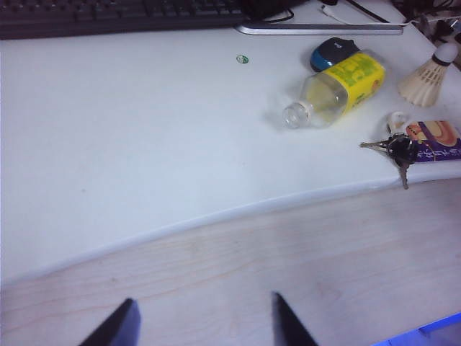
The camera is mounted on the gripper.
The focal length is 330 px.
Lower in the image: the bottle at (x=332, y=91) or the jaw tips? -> the jaw tips
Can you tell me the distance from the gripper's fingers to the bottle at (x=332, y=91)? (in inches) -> 13.8 inches
